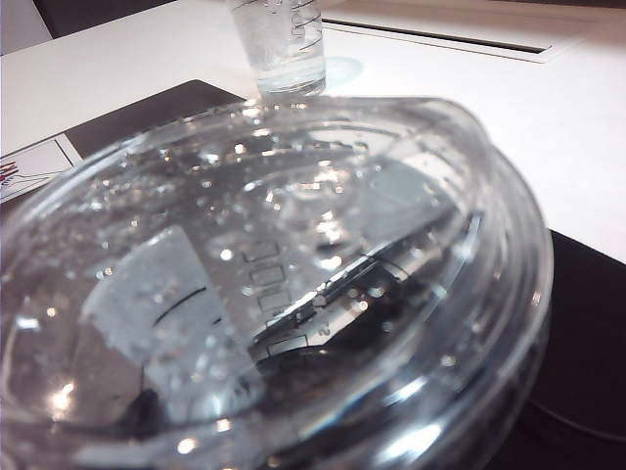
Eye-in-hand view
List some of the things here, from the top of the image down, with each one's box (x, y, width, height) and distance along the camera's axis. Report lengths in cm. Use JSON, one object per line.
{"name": "clear measuring cup", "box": [227, 0, 99, 96], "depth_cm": 36.5}
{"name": "black mat", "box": [66, 80, 560, 390], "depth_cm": 14.9}
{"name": "white paper card", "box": [0, 134, 82, 69], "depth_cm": 33.8}

